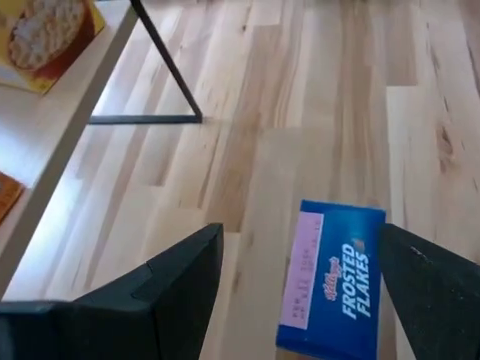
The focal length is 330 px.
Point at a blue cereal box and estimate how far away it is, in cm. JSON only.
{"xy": [327, 329], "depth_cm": 13.8}
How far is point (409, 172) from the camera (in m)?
0.30
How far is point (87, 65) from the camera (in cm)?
21.3
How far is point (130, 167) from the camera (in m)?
0.36
